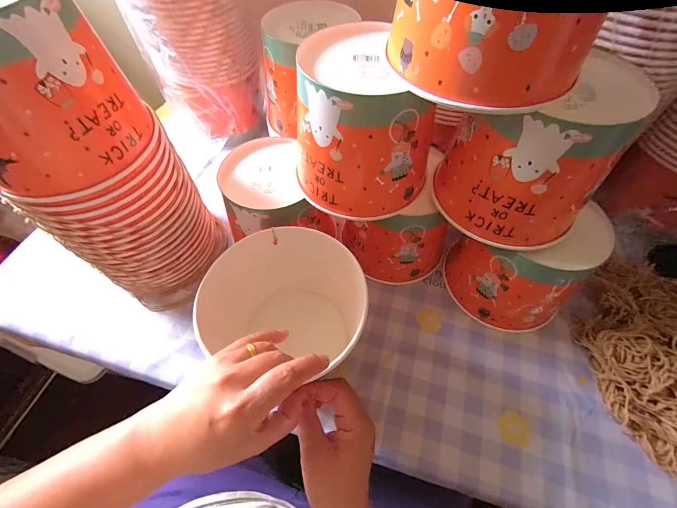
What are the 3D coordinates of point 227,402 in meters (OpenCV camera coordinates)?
(-0.073, 0.097, 0.208)

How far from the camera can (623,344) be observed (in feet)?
1.22

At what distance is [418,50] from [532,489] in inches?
16.95

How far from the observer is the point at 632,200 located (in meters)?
0.46

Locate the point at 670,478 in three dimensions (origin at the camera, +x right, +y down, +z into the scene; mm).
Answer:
(352, 237, 336)

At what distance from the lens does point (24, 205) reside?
0.30 m

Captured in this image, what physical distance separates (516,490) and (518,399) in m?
0.09

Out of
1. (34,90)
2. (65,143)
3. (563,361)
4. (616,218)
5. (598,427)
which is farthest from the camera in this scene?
(616,218)

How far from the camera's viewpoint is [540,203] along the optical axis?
285 millimetres

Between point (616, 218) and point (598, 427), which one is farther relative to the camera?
point (616, 218)

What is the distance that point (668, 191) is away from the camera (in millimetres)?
421

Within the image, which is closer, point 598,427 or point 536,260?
point 536,260

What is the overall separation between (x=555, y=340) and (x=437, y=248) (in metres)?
0.19

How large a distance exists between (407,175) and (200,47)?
0.38 m

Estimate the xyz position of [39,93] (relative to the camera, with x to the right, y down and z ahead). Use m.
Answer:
(-0.226, -0.121, 0.240)

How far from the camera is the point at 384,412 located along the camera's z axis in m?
0.37

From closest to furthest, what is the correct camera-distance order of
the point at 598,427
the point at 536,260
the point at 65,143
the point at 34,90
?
the point at 34,90 → the point at 65,143 → the point at 536,260 → the point at 598,427

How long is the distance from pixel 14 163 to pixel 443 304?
0.48m

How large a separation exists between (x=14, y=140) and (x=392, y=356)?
1.388 ft

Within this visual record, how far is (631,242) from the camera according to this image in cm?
48.5

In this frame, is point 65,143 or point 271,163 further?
point 271,163

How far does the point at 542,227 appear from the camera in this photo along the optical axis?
12.29 inches

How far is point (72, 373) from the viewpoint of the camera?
71.0cm
